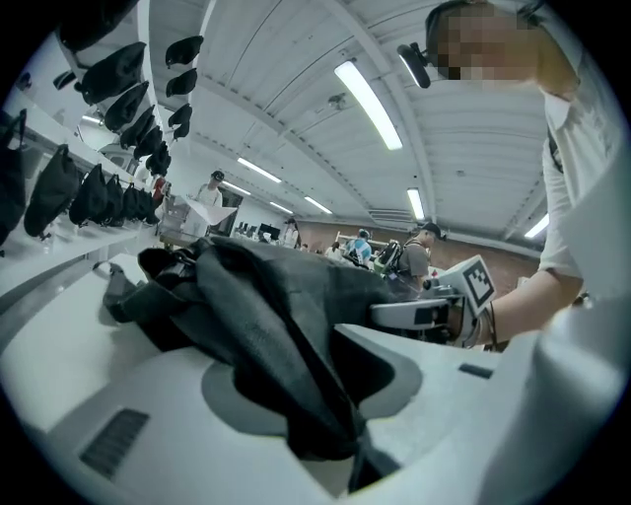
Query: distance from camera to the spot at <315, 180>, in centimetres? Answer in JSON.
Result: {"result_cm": 388.7}
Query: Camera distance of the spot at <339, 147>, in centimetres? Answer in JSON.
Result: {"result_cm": 237.2}
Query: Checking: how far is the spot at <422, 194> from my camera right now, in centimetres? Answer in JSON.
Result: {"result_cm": 275.4}
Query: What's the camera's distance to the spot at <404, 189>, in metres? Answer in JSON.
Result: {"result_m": 2.913}
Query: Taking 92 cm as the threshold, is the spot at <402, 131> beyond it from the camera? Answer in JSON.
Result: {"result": true}
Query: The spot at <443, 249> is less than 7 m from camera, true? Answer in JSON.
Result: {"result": true}
